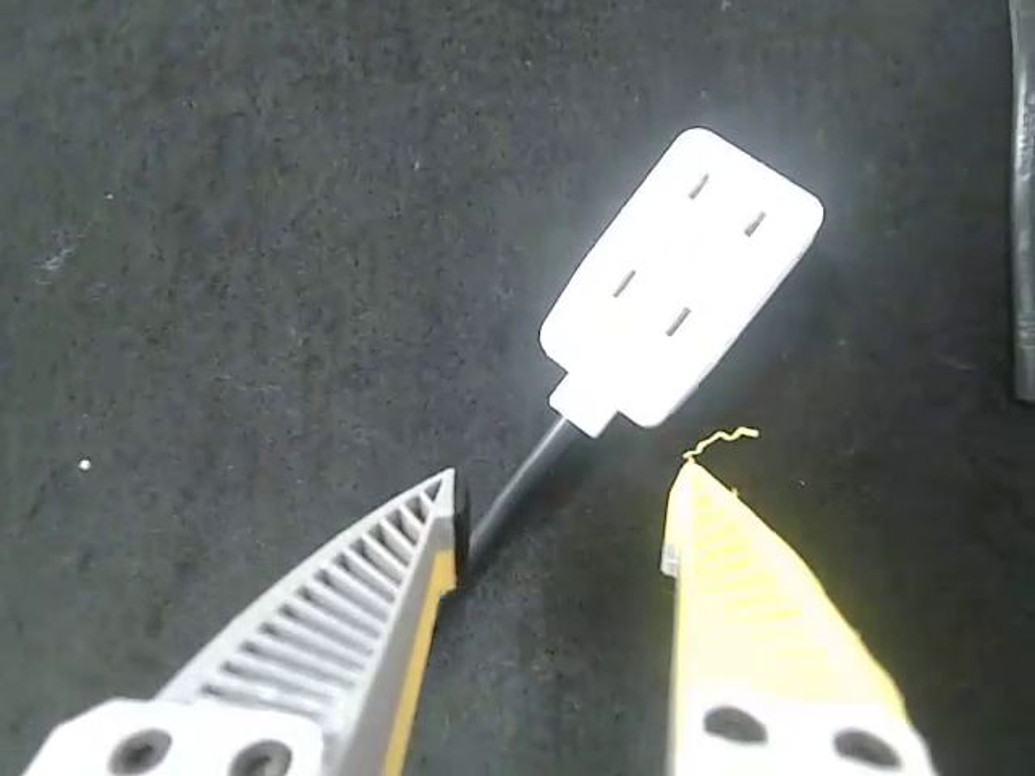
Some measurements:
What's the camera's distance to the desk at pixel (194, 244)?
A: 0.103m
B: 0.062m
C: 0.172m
C
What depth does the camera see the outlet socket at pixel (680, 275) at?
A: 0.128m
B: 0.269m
A
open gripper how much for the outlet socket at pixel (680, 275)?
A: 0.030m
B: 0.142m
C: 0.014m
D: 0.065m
A
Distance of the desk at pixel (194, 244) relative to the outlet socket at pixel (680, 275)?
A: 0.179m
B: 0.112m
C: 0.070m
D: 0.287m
B
